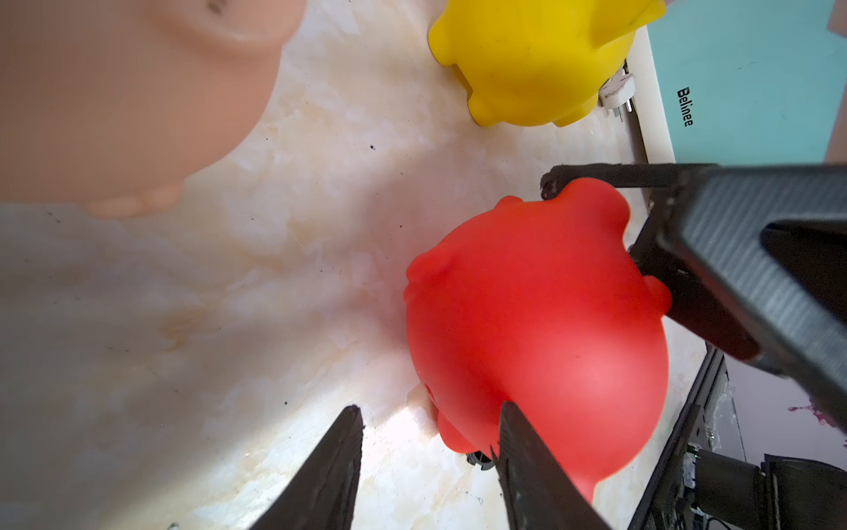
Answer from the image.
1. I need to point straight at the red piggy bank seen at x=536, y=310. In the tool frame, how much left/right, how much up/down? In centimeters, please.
3.5 to the right and 3.1 up
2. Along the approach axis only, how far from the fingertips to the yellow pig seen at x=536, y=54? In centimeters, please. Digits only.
12.7
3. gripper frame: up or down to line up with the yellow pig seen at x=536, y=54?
up
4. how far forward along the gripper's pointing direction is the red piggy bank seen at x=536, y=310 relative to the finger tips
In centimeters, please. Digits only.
1.4
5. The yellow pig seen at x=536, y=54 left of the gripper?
No
